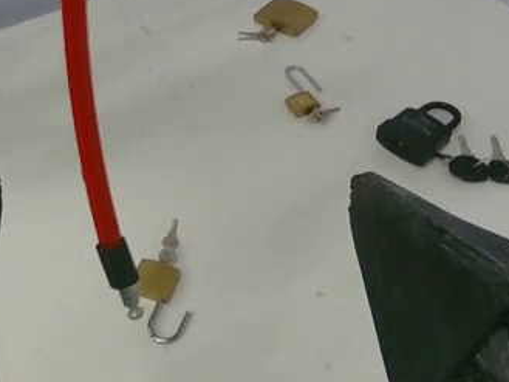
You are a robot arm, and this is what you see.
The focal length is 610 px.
the black padlock at (412,135) grasp width	2.0 inches
direct distance the small key at (505,173)–the black padlock at (412,135)	3.5 inches
depth at the small key at (505,173)	22.2 inches
estimated depth of the black padlock at (412,135)	23.1 inches
